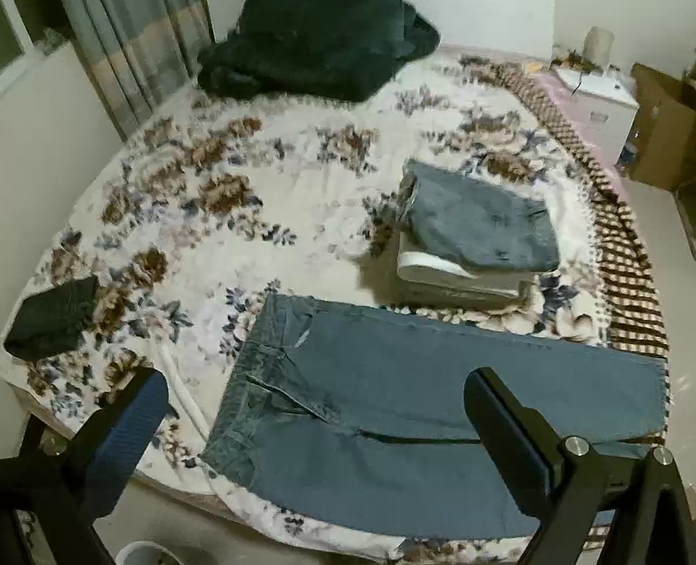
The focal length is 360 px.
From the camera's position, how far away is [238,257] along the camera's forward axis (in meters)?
0.71

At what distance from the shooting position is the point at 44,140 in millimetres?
862

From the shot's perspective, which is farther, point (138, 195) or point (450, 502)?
point (138, 195)

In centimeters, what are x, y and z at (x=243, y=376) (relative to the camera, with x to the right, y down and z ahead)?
(-17.2, 16.0, 56.8)

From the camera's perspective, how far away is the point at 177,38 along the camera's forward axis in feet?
4.16

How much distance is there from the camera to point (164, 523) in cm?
75.3

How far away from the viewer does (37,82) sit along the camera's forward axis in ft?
2.43

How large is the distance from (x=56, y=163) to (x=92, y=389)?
3.070ft

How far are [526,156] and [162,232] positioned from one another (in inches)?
37.10

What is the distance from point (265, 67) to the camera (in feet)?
3.26

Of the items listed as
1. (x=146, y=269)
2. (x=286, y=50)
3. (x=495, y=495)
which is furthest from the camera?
(x=286, y=50)

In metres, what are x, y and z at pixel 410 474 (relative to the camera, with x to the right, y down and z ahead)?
(0.098, 0.284, 0.470)

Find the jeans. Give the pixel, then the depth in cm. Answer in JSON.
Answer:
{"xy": [429, 428], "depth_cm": 49.3}

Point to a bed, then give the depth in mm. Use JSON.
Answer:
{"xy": [254, 228], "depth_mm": 751}

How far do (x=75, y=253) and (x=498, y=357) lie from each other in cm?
101.7

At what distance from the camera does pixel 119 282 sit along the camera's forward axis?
697 millimetres

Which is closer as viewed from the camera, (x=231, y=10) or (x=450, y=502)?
(x=450, y=502)

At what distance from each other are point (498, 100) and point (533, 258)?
29.54 inches

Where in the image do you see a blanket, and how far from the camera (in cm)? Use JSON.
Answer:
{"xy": [312, 41], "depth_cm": 98.0}

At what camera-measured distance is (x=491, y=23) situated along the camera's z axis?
115.1 centimetres
